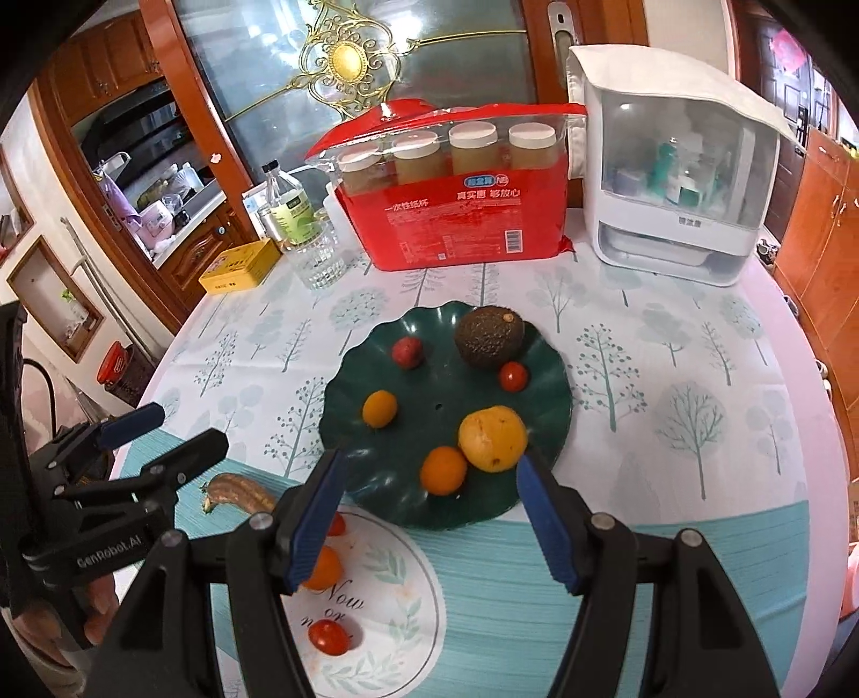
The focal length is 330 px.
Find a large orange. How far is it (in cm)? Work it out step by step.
Position in the image: (443, 471)
Edges: (422, 465), (465, 476)
Apparent span = sqrt((465 - 422)**2 + (476 - 465)**2) = 44 px
True span ~ 3.5 cm
Distance = focal length * true span / apparent span = 330 * 3.5 / 44 = 26.2 cm
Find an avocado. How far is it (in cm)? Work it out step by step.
Position in the image: (490, 333)
Edges: (455, 331), (522, 343)
Apparent span = sqrt((522 - 455)**2 + (343 - 331)**2) = 68 px
True span ~ 6.4 cm
Distance = focal length * true span / apparent span = 330 * 6.4 / 68 = 31.1 cm
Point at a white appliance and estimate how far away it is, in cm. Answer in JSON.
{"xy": [669, 166], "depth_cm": 26.2}
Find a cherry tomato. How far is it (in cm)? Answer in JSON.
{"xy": [326, 635], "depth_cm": 19.1}
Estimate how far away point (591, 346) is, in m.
0.33
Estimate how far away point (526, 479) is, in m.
0.11
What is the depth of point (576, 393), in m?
0.30
